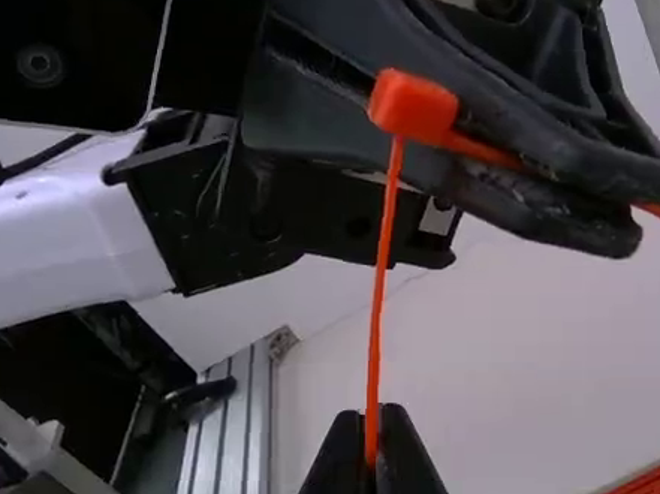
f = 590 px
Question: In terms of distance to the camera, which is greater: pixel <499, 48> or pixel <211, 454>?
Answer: Pixel <211, 454> is further.

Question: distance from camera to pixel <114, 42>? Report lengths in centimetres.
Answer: Depth: 11.1 cm.

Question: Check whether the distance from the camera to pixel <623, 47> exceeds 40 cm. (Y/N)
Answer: Y

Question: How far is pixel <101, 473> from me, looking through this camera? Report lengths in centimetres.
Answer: Looks like 206.0 cm.

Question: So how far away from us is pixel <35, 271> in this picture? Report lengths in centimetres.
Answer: Approximately 22.7 cm.

